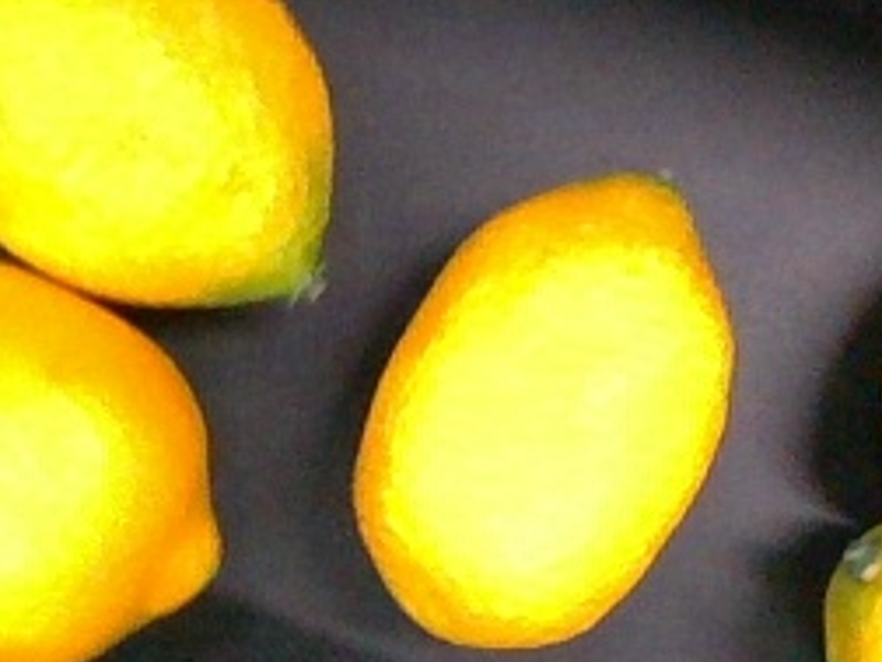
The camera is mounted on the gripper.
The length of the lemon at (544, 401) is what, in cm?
8.0 cm.
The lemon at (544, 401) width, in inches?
2.0 in.
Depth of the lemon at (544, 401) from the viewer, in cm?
20.9 cm.
